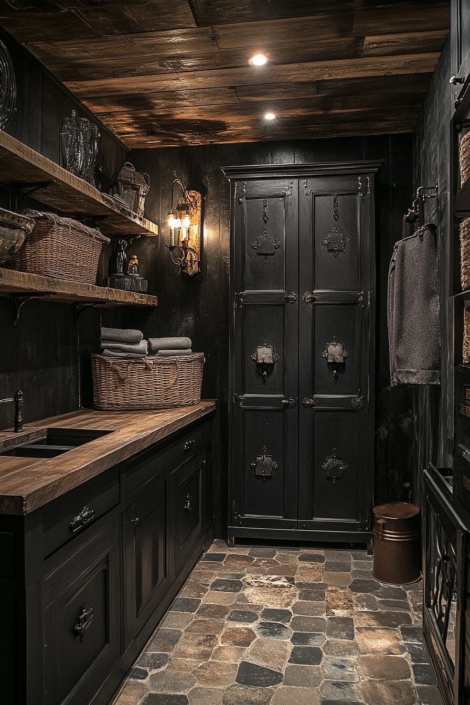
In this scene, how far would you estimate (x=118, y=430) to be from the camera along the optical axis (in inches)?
101

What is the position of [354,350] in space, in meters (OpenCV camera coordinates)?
(0.76, -0.01, 3.65)

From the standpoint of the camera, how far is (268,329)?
3725 millimetres

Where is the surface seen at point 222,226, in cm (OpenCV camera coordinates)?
(-9, -87, 397)

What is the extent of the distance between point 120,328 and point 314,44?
223cm

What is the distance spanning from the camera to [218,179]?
398cm

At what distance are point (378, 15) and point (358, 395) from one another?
211cm

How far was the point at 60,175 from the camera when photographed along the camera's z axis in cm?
246

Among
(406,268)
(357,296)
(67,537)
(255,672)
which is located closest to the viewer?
(67,537)

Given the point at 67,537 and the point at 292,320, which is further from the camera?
the point at 292,320

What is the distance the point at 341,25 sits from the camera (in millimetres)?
2414

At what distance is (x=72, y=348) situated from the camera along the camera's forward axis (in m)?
3.25

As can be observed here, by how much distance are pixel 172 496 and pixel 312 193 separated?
2060 mm

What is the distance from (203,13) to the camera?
233 cm

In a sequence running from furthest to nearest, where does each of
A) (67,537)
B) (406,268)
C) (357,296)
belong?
(357,296) → (406,268) → (67,537)

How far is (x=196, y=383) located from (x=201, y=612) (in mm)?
1348

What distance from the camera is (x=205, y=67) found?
2822 mm

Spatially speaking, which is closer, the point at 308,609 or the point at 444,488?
the point at 444,488

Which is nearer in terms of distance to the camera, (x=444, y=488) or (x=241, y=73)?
(x=444, y=488)

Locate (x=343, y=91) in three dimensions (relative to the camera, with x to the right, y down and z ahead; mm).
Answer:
(583, -1408, 3092)

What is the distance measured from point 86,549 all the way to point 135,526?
48 cm

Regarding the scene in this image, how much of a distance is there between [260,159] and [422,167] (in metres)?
1.12

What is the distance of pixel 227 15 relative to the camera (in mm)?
2348
